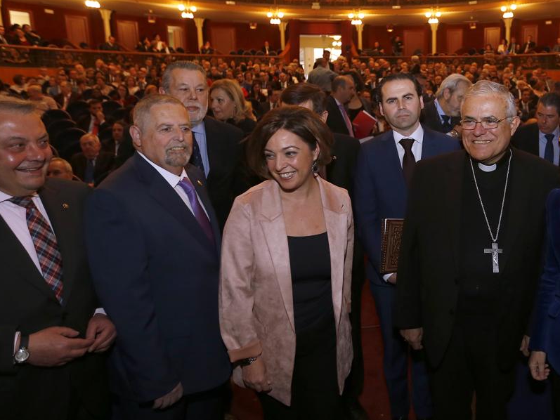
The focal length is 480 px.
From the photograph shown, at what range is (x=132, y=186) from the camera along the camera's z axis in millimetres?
2106

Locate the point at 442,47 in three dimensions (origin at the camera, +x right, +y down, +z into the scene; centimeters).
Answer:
(1050, -1054, 2992)

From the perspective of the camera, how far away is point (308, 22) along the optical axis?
29.7 meters

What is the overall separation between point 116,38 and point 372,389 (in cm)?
2655

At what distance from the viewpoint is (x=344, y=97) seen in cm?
460

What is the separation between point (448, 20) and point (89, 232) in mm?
31888

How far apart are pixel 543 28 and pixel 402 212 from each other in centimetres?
2983

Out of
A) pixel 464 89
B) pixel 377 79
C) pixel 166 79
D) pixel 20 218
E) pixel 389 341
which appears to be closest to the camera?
pixel 20 218

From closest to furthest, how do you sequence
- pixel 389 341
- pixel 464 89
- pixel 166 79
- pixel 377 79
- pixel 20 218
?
pixel 20 218, pixel 389 341, pixel 166 79, pixel 464 89, pixel 377 79

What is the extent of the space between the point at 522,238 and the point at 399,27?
31.8 m

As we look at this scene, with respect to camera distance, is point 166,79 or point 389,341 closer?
point 389,341

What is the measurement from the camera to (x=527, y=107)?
27.3 ft

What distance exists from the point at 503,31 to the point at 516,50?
224 inches

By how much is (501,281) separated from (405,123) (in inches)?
44.3

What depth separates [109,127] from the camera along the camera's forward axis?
7077 mm

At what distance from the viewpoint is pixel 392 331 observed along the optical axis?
2801mm

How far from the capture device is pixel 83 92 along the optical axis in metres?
11.3

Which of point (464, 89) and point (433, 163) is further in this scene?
point (464, 89)

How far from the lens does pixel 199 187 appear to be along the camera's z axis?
2468 mm

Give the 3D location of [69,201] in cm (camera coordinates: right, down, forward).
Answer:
(-90, -4, 222)

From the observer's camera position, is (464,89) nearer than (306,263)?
No

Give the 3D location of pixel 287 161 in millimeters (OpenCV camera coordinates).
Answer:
(38, -210, 2102)

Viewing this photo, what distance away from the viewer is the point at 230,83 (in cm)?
450
